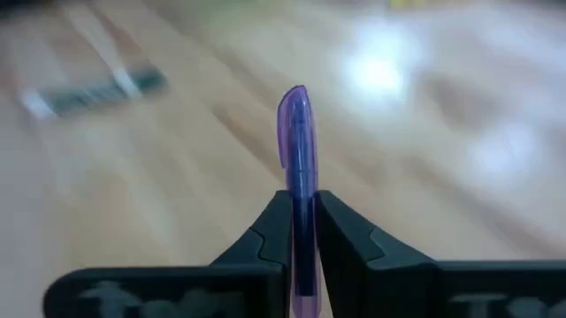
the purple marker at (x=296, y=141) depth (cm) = 10
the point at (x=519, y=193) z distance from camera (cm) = 18
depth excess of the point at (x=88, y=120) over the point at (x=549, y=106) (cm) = 4
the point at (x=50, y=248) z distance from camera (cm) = 18
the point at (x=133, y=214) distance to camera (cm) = 19
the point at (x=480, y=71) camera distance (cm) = 25
